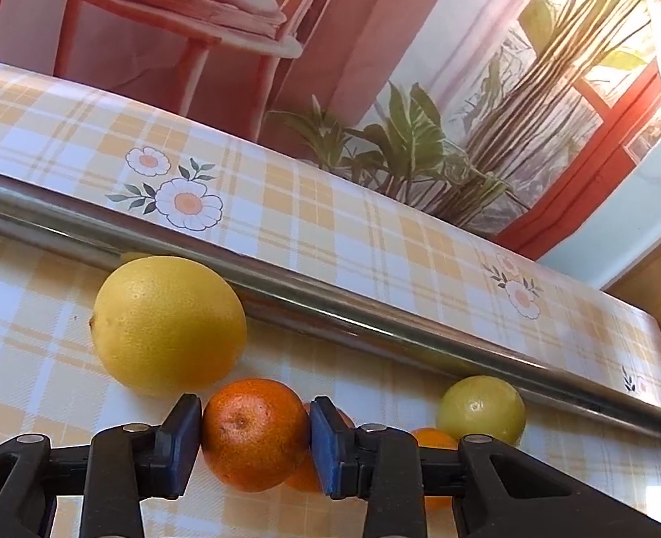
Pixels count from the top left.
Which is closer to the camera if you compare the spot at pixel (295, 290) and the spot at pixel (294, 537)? The spot at pixel (294, 537).
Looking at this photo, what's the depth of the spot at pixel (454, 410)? About 8.8in.
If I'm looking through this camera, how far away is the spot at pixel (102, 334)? About 6.1in.
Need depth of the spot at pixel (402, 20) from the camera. About 20.3in.
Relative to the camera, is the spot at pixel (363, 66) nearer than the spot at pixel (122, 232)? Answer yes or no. No.
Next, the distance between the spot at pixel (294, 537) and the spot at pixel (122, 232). About 5.9in.
